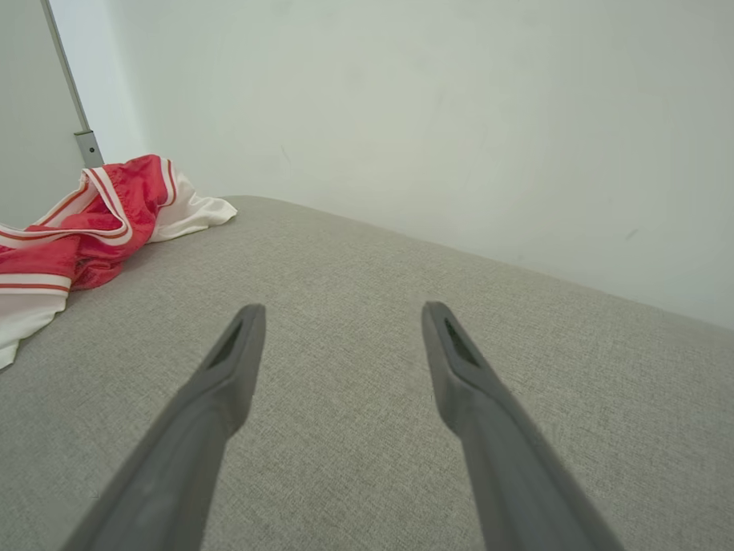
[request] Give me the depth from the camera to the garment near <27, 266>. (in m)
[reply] 0.313 metres.
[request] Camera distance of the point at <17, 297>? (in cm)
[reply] 30.9 centimetres.
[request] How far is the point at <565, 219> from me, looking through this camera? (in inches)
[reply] 20.4 inches.
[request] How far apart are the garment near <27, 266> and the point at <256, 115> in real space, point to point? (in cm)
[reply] 54.2 centimetres.
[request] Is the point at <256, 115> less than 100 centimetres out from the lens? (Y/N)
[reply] Y.
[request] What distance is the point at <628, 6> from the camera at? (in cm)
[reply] 40.5 centimetres.
